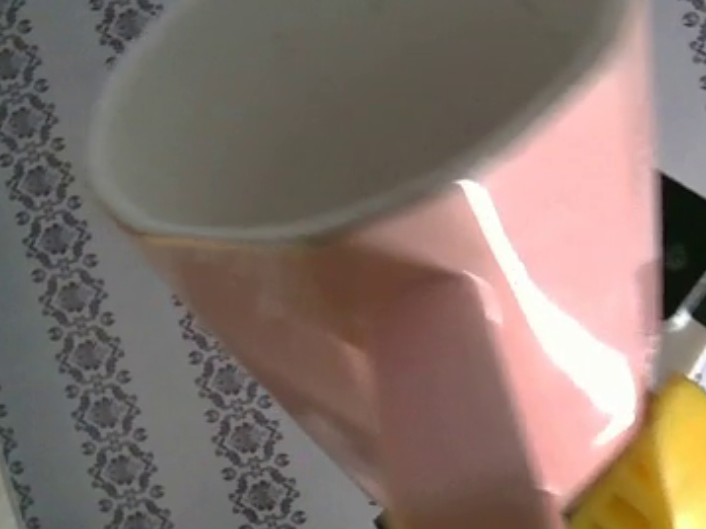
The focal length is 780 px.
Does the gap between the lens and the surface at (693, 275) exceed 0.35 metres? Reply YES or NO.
NO
